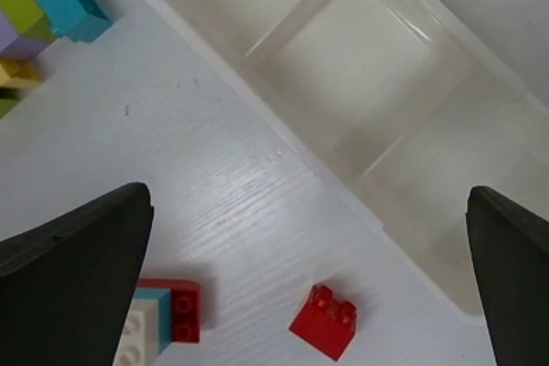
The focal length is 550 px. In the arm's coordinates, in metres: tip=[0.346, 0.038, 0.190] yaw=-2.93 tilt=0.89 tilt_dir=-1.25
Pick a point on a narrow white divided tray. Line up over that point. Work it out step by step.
Narrow white divided tray: pixel (376, 83)
Going straight down, the gripper lands at: (354, 168)
Error right in the image: about 0.011 m
Error up in the image: about 0.048 m
Image right, in the arm's axes = (cos(yaw), sin(yaw)) = (cos(-2.93), sin(-2.93)) = (-0.978, -0.210)
Image up, in the arm's axes = (-sin(yaw), cos(yaw)) = (0.210, -0.978)
Move = error right * image right + error up * image up = 0.011 * (-0.978, -0.210) + 0.048 * (0.210, -0.978) = (-0.001, -0.049) m
Target = tip + move = (0.346, 0.038) + (-0.001, -0.049) = (0.345, -0.011) m
Length of the move = sqrt((-0.001)^2 + (-0.049)^2) = 0.049 m
Lined up already (within 0.02 m)? 0.049 >= 0.02, so no
